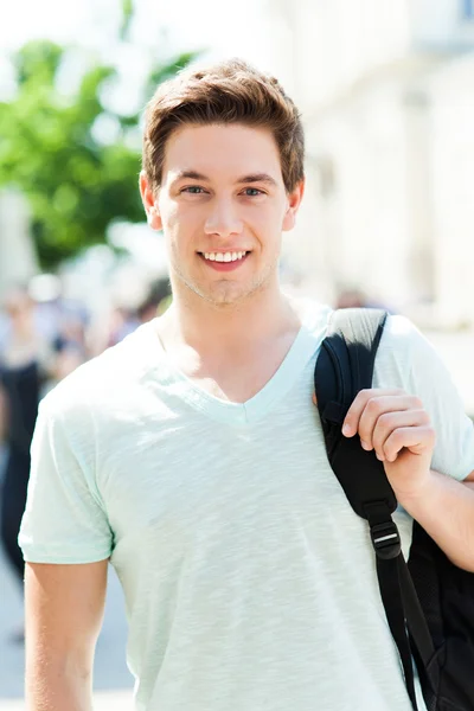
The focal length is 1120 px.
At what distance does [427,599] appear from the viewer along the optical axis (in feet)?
6.84

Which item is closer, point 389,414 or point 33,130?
point 389,414

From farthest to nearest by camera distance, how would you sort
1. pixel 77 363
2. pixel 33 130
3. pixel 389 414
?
1. pixel 33 130
2. pixel 77 363
3. pixel 389 414

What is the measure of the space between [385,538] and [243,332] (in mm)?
498

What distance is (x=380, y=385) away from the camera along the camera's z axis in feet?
6.72

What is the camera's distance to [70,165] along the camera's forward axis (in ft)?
112

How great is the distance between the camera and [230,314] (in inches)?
86.5

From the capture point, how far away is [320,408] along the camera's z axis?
2.00 metres

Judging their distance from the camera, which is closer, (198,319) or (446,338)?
(198,319)

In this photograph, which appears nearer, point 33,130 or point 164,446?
point 164,446

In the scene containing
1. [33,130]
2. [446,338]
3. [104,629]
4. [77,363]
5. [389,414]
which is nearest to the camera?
[389,414]

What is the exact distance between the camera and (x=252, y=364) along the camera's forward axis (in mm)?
2164

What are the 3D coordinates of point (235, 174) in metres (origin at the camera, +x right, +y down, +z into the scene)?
(0.00, -0.34, 2.11)

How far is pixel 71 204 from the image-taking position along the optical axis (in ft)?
115

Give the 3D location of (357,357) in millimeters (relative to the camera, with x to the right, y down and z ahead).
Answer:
(219, 3, 2045)

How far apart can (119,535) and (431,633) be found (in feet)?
1.99

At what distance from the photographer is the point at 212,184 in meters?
2.13

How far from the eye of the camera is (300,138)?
2307mm

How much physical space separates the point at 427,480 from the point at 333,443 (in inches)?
6.9

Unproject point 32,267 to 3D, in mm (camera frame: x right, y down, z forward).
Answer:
(-4946, -2136, 27172)

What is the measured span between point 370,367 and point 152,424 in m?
0.41

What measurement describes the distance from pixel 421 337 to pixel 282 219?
365mm

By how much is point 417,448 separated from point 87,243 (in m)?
35.7
